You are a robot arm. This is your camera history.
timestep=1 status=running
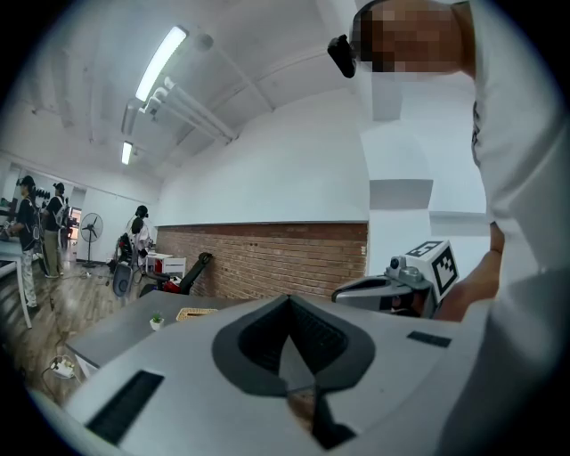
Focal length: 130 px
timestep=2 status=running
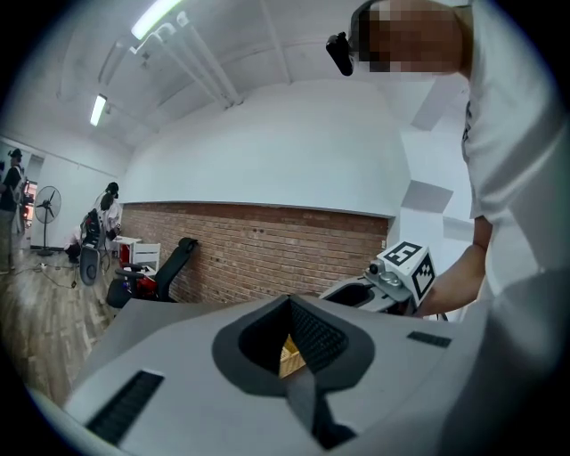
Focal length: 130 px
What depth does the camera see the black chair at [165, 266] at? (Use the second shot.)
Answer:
Around 1.193 m
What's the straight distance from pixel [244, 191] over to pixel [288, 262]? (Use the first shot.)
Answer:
Around 0.945 m
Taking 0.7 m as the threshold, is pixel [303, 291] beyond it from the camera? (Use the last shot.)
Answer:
Yes
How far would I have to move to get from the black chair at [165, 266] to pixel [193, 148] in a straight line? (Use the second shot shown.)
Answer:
Around 1.525 m
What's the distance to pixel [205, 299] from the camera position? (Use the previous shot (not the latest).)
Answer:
Around 0.859 m
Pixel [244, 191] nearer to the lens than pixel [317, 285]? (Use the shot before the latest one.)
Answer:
No
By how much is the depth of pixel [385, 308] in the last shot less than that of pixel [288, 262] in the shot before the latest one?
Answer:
1.118 m
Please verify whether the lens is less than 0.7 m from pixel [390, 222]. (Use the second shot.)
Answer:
No
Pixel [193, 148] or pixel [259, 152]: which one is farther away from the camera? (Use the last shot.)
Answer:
Pixel [193, 148]
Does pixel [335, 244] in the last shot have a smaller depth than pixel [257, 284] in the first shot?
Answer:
Yes
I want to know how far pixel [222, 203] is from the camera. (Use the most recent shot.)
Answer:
Around 1.272 m
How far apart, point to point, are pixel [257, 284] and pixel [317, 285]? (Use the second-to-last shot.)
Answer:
Around 0.653 m
